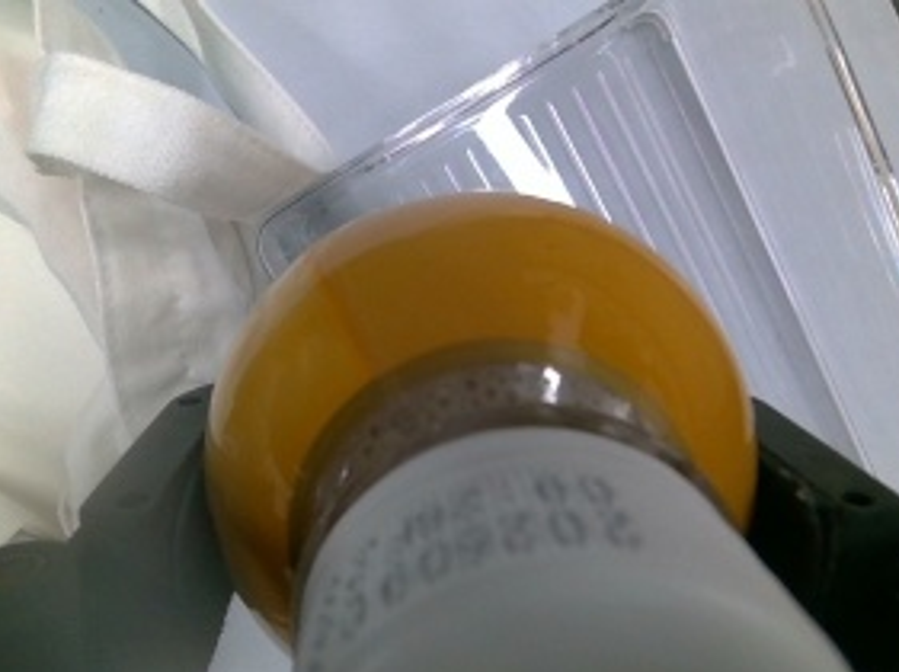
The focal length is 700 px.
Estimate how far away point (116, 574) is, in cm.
7.1
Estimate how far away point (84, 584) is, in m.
0.066
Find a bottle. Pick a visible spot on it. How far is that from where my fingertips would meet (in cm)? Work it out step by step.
Where the fingertips would meet: pixel (450, 424), depth ~ 11.2 cm
Bottle: pixel (484, 433), depth ~ 6.3 cm
Forward = object depth - fingertip depth = 6.3 - 11.2 = -4.9 cm
Right of the fingertips ~ -0.1 cm
Down from the fingertips ~ -0.2 cm
Total distance = sqrt(forward**2 + right**2 + down**2) = sqrt((-4.9)**2 + (-0.1)**2 + (-0.2)**2) = 4.9 cm
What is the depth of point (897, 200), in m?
0.256
